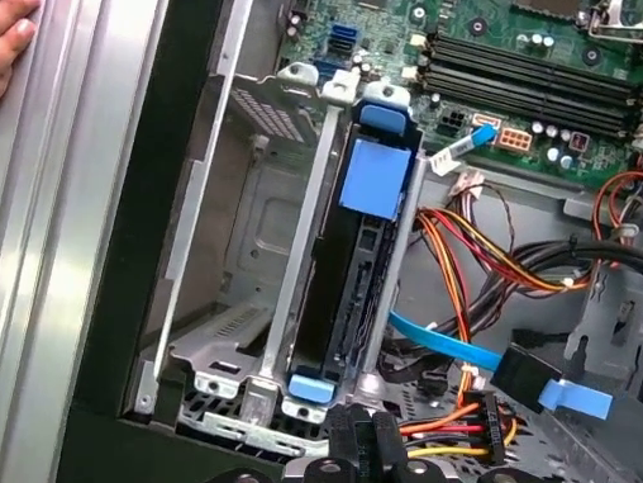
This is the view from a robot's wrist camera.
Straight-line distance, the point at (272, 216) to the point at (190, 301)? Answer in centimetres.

9.5 cm

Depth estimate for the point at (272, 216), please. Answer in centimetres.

34.8 cm

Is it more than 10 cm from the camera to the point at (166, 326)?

yes

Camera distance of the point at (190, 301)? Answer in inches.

10.9 in

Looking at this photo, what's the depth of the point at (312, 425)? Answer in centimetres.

19.1 cm

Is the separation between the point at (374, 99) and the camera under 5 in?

no

